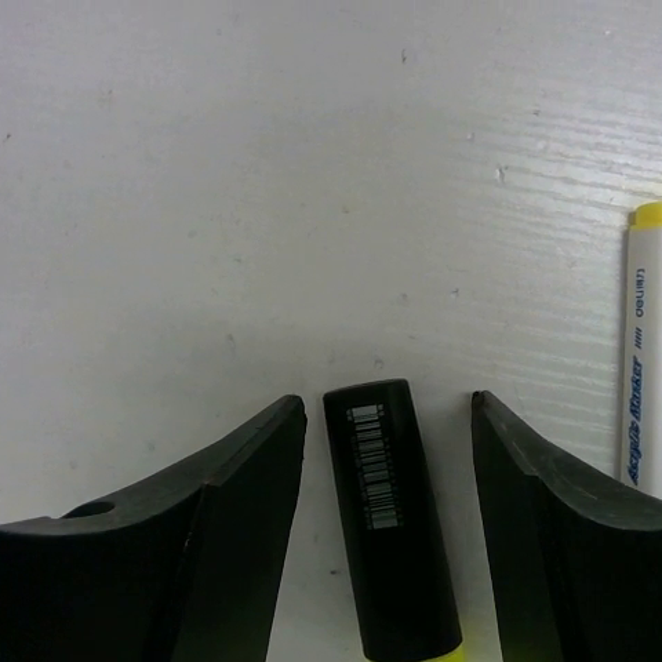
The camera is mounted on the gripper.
- If some code reports x(the black marker at pixel column 406, row 606) > x(the white pen at pixel column 657, row 231) for this photo, which way across the image, right or left, does its x-axis run?
= left
- If someone at the camera is told to take the rightmost of the two, which do they pick, the white pen at pixel column 657, row 231 or the black marker at pixel column 406, row 606?
= the white pen
